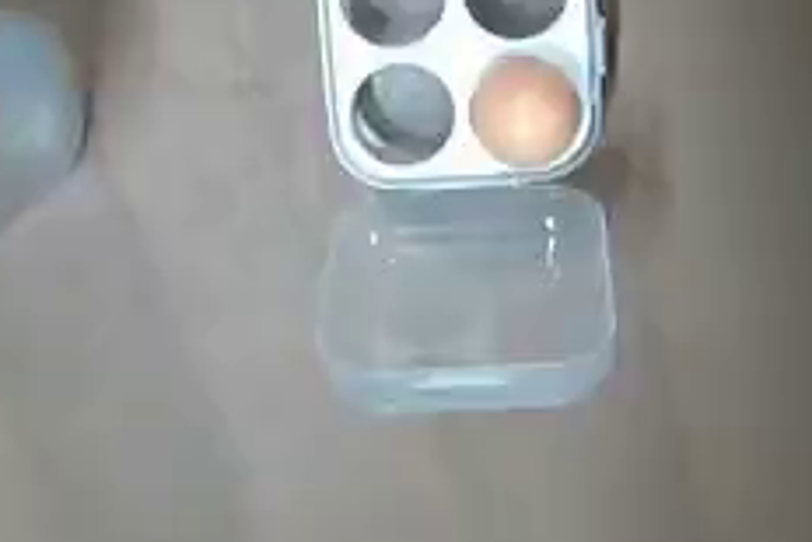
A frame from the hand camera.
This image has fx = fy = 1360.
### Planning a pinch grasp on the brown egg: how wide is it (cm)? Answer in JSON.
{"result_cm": 4.1}

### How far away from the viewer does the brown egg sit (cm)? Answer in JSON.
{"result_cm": 51.0}

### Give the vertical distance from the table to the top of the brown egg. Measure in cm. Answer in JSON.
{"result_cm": 4.4}

